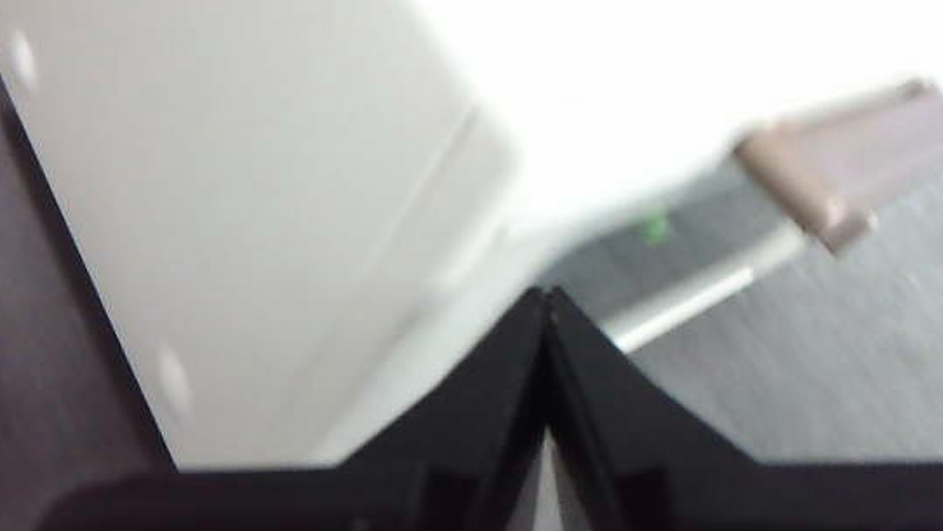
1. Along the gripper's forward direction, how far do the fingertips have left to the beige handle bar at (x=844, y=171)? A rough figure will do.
Approximately 7 cm.
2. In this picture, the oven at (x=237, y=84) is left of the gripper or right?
Left.
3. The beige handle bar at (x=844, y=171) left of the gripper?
No.
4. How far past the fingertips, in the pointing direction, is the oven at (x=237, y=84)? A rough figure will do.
Approximately 6 cm.
